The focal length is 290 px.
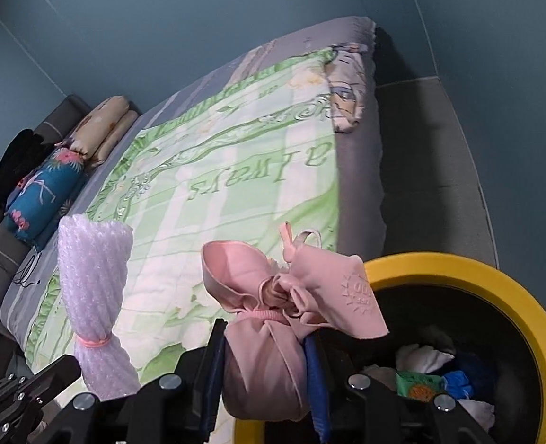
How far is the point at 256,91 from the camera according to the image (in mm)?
824

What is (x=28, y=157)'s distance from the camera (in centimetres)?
131.4

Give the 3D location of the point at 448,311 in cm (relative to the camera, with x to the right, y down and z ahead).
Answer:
(16.5, 7.9, 22.6)

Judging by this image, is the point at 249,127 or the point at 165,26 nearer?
the point at 249,127

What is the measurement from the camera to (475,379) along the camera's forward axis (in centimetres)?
26.3

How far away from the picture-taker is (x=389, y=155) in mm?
1105

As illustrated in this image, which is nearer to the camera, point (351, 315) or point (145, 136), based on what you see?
point (351, 315)

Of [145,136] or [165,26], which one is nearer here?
[145,136]

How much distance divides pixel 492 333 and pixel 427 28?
4.877 ft

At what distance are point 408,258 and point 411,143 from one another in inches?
41.21

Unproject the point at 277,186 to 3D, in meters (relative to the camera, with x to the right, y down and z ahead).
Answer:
(0.009, -0.060, 0.495)

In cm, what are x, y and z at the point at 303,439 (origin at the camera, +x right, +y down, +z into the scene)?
(3.2, 20.9, 22.3)

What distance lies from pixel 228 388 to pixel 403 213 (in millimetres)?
936

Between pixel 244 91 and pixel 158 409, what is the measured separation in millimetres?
940

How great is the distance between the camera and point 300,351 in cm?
9.8

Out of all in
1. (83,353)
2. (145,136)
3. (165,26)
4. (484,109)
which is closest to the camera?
(83,353)

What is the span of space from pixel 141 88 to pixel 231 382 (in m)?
2.344

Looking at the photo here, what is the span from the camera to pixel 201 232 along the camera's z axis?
53.3 centimetres

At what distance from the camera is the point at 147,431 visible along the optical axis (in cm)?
5.1

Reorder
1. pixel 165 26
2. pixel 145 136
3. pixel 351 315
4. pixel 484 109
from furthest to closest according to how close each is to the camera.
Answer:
pixel 165 26, pixel 145 136, pixel 484 109, pixel 351 315

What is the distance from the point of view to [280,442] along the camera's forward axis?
0.204 m

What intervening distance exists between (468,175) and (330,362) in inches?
41.10

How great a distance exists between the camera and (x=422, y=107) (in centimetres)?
120.6
